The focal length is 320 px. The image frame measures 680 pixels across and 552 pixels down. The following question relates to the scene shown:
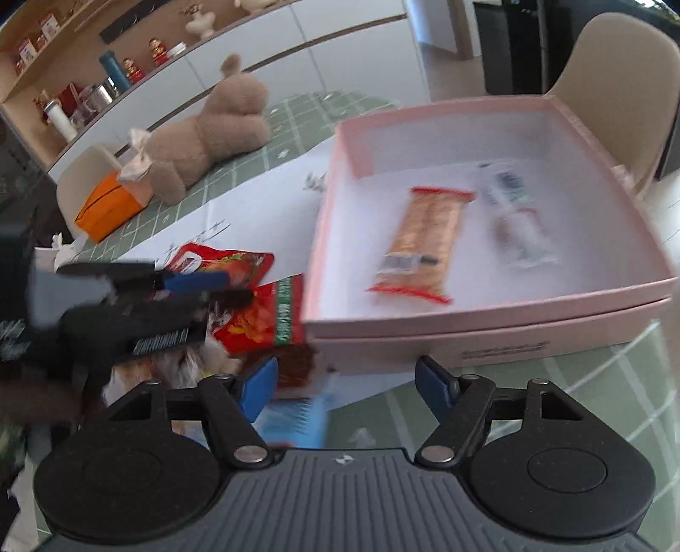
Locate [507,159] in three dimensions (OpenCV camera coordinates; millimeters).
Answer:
(150, -116, 245)

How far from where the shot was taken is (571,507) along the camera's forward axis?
34 millimetres

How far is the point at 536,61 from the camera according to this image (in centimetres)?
134.5

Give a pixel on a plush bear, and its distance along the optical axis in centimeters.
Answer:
(213, 132), 37.0 centimeters

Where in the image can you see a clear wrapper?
(517, 212)

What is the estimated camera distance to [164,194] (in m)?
0.387

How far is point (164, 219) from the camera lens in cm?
39.4

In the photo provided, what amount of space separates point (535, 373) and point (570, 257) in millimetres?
88

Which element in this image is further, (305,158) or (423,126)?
(305,158)

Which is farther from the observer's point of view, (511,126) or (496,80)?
(496,80)

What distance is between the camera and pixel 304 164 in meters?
0.342

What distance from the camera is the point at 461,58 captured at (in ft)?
7.263

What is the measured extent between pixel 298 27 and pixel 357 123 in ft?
3.329

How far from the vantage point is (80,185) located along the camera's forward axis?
0.925 meters

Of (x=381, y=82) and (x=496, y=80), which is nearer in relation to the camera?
(x=381, y=82)

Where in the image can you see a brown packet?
[298,365]

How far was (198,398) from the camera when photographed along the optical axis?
78 mm

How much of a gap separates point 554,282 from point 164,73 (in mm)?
1291

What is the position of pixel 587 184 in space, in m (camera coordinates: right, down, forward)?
(0.181, -0.076, 0.174)

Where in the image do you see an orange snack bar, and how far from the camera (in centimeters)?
[425, 242], 20.2 centimeters

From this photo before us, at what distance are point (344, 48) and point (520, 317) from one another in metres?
1.229
